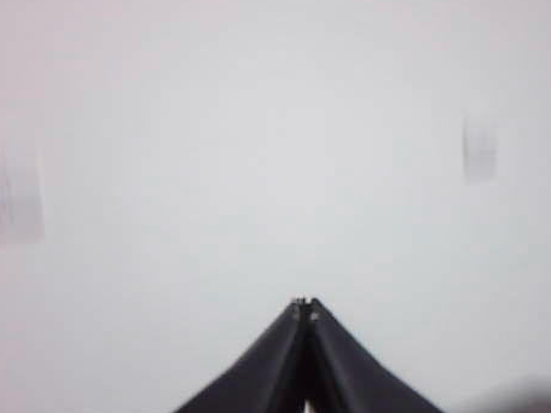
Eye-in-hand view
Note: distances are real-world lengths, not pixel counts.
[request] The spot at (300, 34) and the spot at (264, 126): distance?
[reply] They're about 15.8cm apart.
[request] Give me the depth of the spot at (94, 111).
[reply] About 74.2cm from the camera.
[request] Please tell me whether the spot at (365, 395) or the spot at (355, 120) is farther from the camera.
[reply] the spot at (355, 120)
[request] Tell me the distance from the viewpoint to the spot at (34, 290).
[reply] It's roughly 71.7cm from the lens.
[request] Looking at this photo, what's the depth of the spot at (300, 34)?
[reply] 85.5cm.
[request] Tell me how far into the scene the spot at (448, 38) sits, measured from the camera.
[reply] Its depth is about 95.4cm.
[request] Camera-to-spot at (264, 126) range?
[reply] Approximately 83.7cm.
